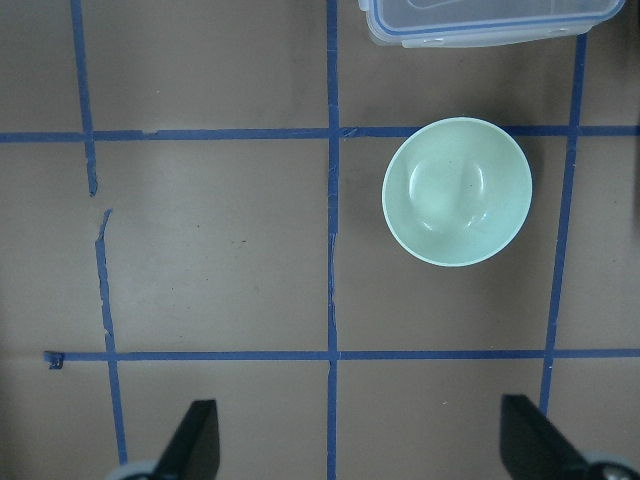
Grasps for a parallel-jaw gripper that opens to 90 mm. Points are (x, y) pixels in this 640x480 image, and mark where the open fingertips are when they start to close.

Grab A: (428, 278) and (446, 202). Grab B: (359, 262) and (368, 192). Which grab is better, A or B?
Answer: A

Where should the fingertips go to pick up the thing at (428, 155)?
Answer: [[460, 167], [485, 113]]

